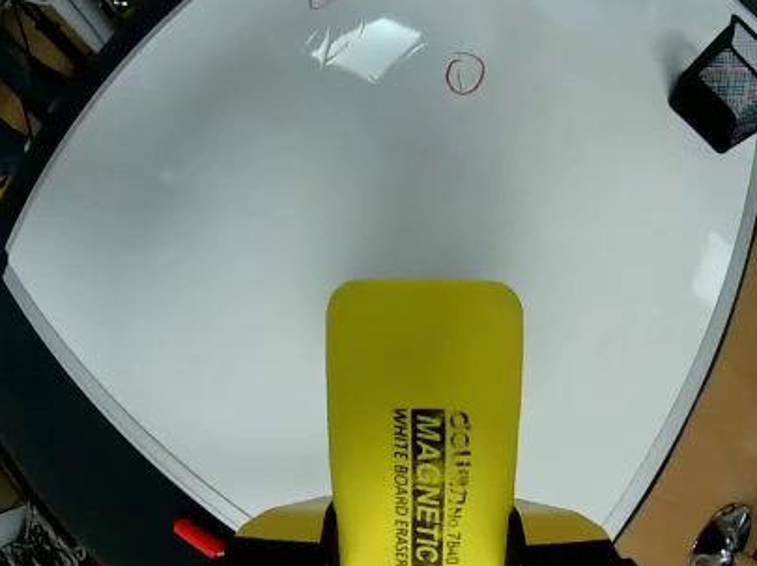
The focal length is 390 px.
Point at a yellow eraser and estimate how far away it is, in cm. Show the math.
Pixel: (423, 458)
Endpoints: (329, 461), (516, 461)
Span in pixels = 516 - 329 = 187 px
Real span ≈ 4.6 cm
Distance = focal length * real span / span in pixels = 390 * 4.6 / 187 = 9.6 cm
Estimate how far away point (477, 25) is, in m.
0.248
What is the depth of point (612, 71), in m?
0.253
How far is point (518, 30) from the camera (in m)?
0.250
